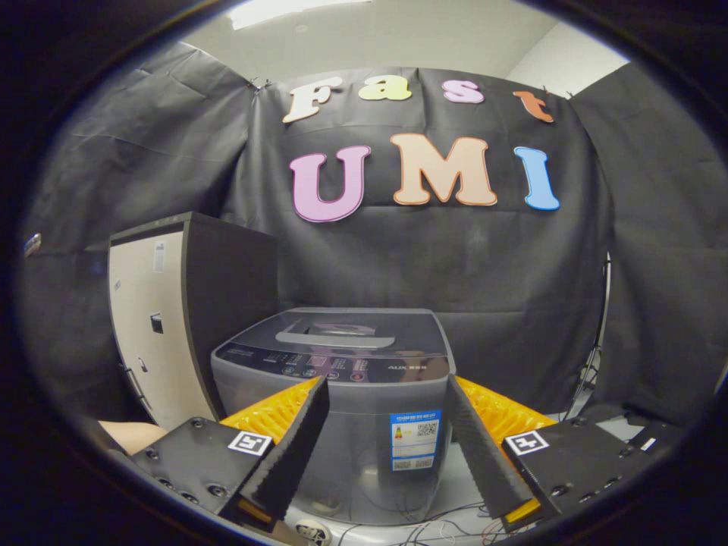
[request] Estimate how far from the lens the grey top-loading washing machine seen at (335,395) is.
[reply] 9.9 inches.
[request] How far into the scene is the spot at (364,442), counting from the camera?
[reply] 9.6 inches.
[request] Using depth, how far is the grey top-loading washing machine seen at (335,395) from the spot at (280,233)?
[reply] 26.5 inches.
